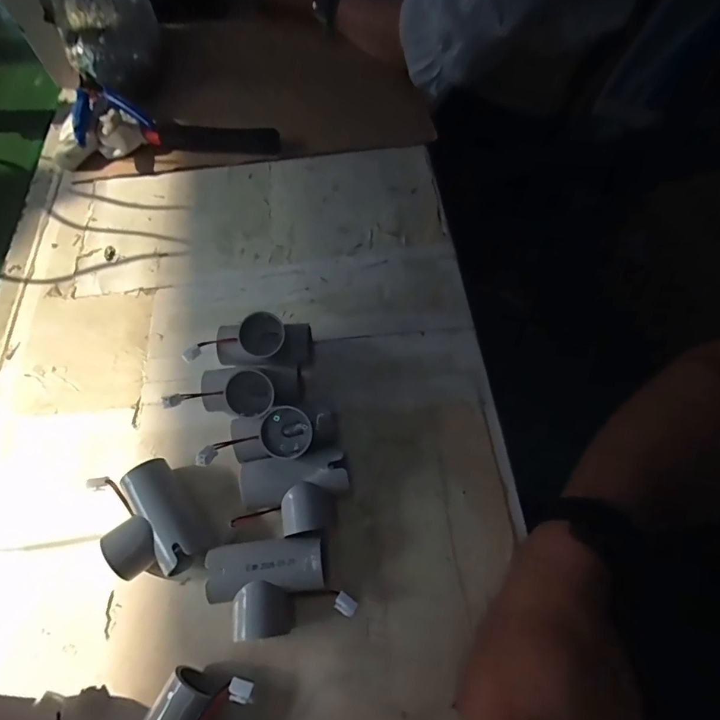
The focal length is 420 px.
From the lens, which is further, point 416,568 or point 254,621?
point 416,568

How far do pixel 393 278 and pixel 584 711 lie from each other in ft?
1.058

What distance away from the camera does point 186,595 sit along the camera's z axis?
0.287 meters

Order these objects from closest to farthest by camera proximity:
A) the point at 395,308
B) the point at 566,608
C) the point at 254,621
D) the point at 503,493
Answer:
the point at 566,608 → the point at 254,621 → the point at 503,493 → the point at 395,308

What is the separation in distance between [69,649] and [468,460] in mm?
299

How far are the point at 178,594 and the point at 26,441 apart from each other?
0.177 metres

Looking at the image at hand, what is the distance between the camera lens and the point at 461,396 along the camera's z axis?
1.140ft

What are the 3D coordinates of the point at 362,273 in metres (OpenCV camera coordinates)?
(0.003, -0.083, 0.408)

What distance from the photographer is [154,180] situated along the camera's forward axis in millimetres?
466

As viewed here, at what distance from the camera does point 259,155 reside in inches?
19.16

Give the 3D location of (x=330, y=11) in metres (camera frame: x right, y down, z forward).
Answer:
(-0.040, -0.468, 0.569)

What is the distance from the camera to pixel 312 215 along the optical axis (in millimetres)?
446

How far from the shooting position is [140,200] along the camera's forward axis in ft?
1.500

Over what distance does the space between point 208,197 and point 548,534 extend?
1.475 ft

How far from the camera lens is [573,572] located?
0.772 ft

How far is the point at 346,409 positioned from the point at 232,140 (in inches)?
13.87

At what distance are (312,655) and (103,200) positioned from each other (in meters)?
0.476

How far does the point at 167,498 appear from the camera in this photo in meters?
0.290

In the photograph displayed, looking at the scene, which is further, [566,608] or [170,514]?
[170,514]

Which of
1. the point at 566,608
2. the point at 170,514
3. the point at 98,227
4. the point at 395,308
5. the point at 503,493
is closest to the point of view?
the point at 566,608

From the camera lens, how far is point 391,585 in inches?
11.36

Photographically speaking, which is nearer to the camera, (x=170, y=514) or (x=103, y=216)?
(x=170, y=514)

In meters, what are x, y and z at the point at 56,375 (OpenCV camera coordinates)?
(-0.261, 0.013, 0.362)
